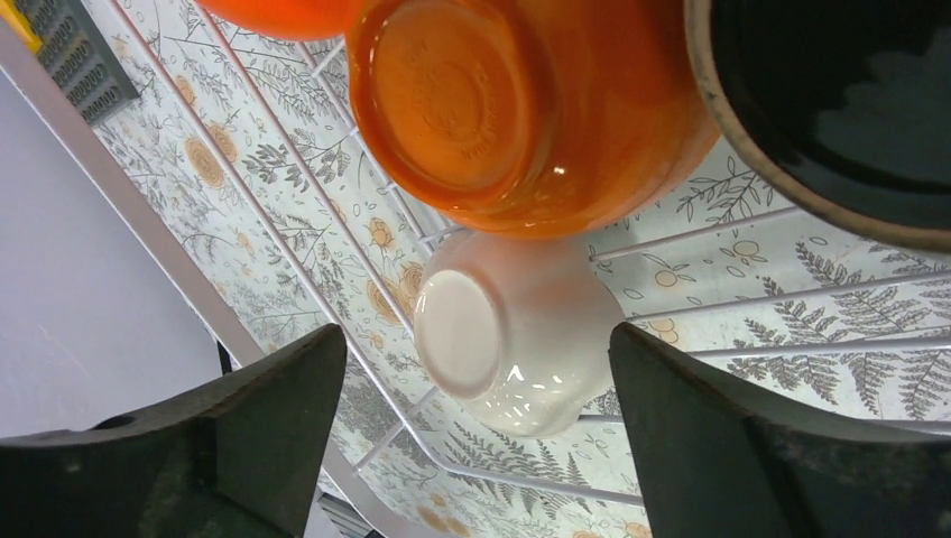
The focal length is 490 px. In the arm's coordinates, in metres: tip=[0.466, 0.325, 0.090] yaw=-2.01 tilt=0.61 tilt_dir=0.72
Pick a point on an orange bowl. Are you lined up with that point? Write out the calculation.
Orange bowl: pixel (536, 122)
Spot straight below the gripper: (521, 286)
Gap right in the image: about 0.013 m
Gap up in the image: about 0.067 m
Image right, in the arm's axes = (cos(yaw), sin(yaw)) = (cos(-2.01), sin(-2.01)) = (-0.425, -0.905)
Image up, in the arm's axes = (-sin(yaw), cos(yaw)) = (0.905, -0.425)
Move = gap right * image right + gap up * image up = 0.013 * (-0.425, -0.905) + 0.067 * (0.905, -0.425) = (0.055, -0.040) m
Goal = tip + move = (0.466, 0.325) + (0.055, -0.040) = (0.521, 0.285) m
Length of the move = sqrt(0.055^2 + (-0.040)^2) = 0.068 m
Lined up (within 0.02 m)? 0.068 >= 0.02, so no
